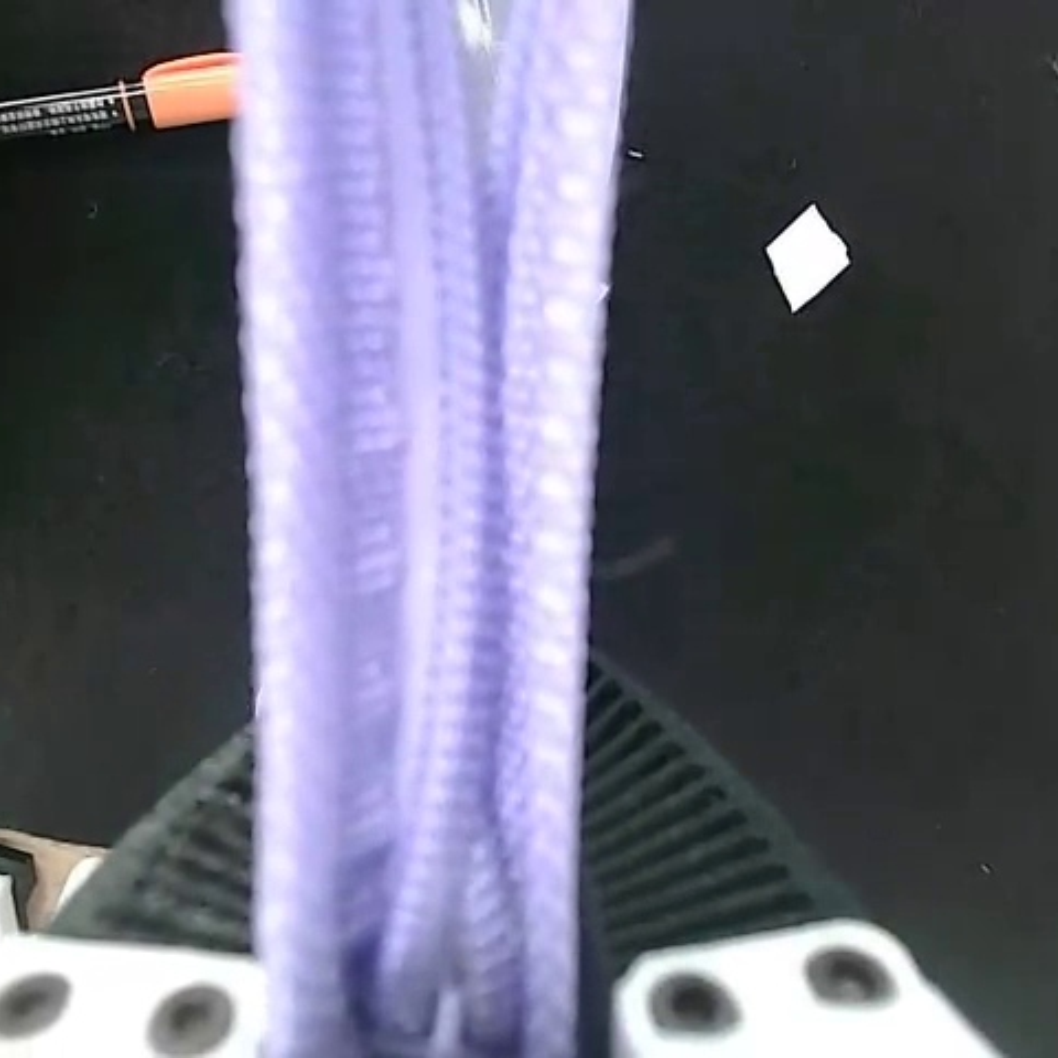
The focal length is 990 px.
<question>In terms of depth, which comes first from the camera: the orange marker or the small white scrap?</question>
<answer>The orange marker.</answer>
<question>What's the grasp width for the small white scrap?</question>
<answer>22 millimeters.</answer>
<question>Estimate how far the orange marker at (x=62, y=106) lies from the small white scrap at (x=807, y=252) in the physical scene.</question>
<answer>204 millimeters.</answer>
